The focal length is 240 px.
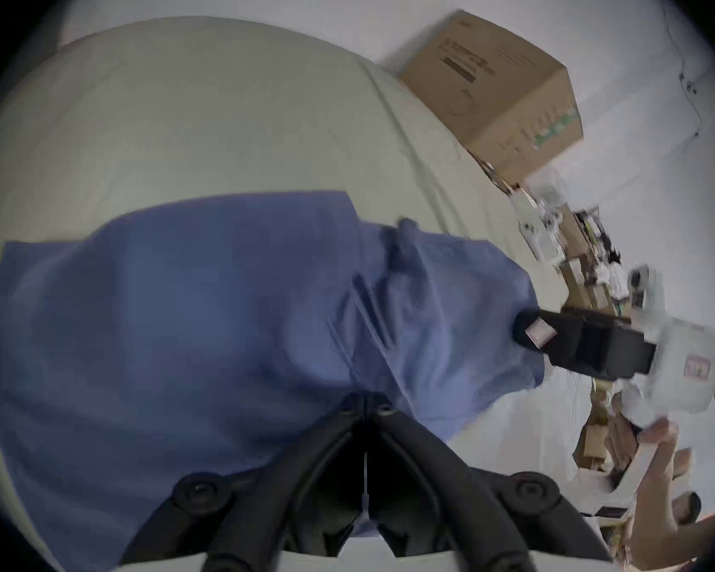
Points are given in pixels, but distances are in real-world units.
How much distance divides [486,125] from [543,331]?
2.482 feet

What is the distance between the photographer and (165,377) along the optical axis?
0.079 metres

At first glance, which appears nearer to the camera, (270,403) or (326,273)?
(270,403)

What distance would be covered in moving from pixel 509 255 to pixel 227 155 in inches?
17.30

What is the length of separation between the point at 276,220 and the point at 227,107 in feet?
0.524

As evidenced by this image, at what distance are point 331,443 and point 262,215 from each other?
5.17 inches

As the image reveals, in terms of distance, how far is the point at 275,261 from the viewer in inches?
5.15

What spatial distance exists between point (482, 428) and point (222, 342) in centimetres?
21.1

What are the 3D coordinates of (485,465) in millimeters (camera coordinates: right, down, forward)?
(112, 157, 149)

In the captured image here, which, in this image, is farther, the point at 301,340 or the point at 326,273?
the point at 326,273

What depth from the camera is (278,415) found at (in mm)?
100

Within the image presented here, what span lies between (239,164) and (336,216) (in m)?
0.087

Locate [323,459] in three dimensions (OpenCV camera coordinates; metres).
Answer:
(-0.011, 0.053, 0.060)

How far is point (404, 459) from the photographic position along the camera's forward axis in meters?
0.058

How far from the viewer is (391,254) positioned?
6.94 inches

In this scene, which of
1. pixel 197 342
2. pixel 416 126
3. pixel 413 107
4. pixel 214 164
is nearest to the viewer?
pixel 197 342

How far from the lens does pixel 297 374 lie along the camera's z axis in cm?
11.3

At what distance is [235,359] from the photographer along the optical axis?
10.2cm

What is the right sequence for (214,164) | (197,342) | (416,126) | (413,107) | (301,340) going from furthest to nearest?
(413,107) → (416,126) → (214,164) → (301,340) → (197,342)

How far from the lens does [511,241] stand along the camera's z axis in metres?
0.436

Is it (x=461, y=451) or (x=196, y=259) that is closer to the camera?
(x=196, y=259)

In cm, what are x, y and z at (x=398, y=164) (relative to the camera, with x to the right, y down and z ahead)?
(5.2, -15.9, 28.2)

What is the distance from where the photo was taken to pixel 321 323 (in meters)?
0.129
